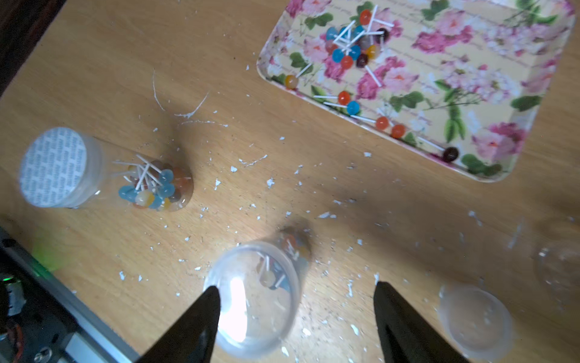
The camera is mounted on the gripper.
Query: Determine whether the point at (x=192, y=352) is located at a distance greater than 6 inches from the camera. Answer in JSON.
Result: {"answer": false}
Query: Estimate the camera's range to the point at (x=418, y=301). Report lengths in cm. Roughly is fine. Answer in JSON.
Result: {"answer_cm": 20}
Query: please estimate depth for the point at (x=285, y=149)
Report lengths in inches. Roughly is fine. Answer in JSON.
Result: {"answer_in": 10}
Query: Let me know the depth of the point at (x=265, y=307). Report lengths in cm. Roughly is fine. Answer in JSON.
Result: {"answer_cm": 11}
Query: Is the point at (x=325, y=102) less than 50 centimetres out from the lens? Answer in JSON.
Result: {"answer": true}
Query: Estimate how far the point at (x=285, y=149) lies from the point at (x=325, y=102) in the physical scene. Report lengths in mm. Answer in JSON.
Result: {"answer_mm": 72}
